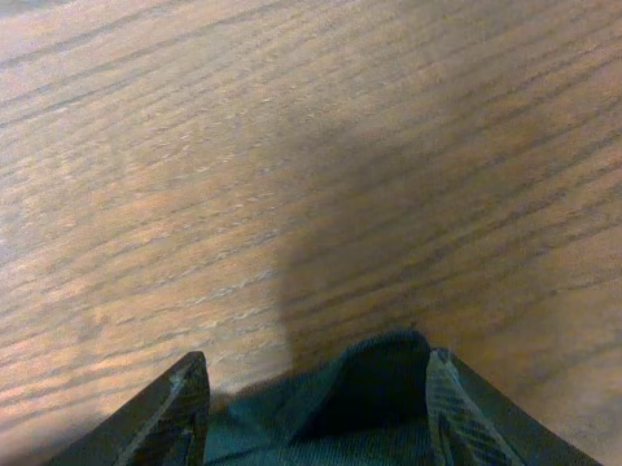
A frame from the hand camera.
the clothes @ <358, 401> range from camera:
0.12 m.
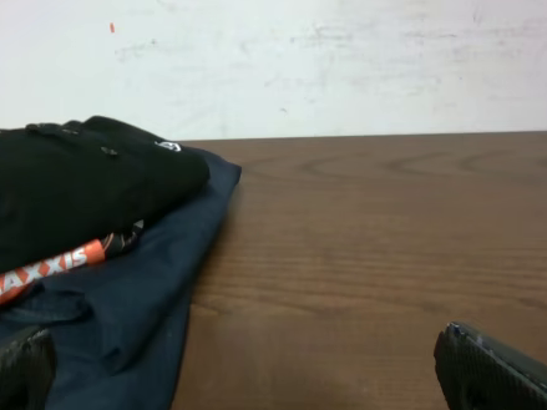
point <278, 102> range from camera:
0.58 m.
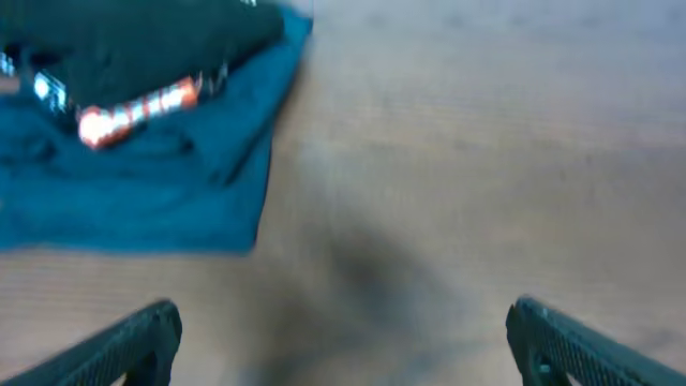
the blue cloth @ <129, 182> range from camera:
0.26 m.
